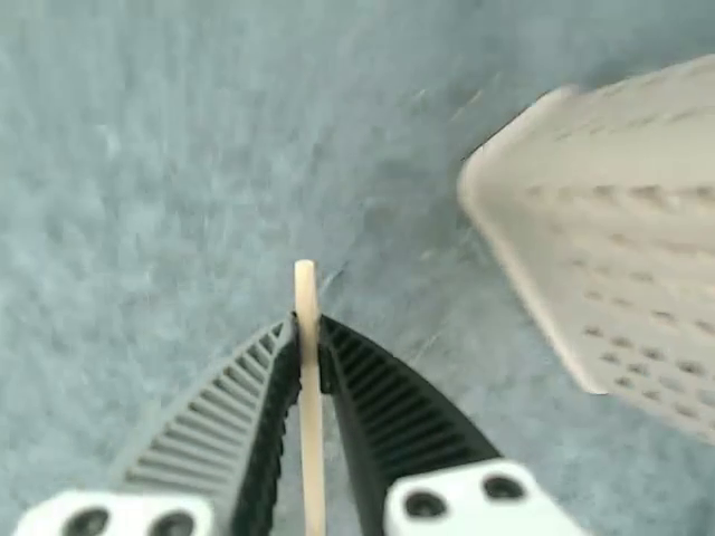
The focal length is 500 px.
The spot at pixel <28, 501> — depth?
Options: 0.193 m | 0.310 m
0.193 m
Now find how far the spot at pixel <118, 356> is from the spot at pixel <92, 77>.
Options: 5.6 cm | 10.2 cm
10.2 cm
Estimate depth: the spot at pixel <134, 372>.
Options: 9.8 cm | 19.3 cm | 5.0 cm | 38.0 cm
19.3 cm
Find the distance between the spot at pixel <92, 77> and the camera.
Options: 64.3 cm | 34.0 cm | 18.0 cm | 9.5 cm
18.0 cm
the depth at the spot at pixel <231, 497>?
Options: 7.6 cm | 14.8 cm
7.6 cm
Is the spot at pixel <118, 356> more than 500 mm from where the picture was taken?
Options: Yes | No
No
